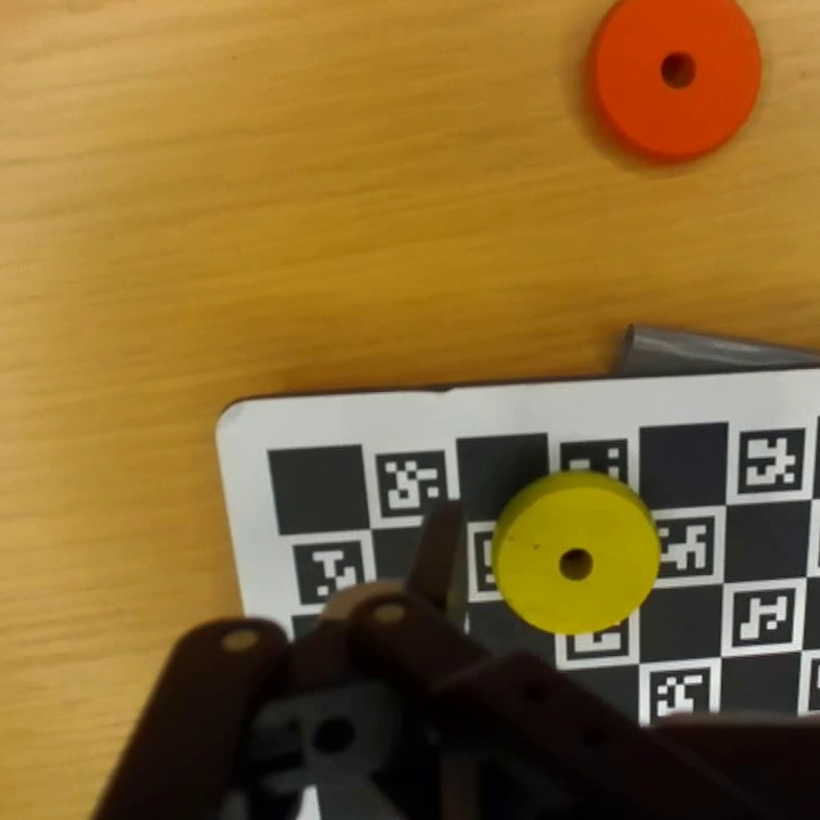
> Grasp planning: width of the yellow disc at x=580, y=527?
Looks like 37mm.
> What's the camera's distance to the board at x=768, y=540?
193mm.
